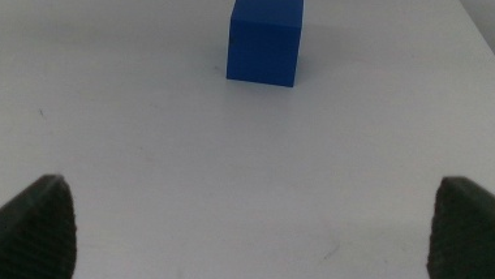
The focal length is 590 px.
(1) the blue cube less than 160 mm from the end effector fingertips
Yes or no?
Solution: No.
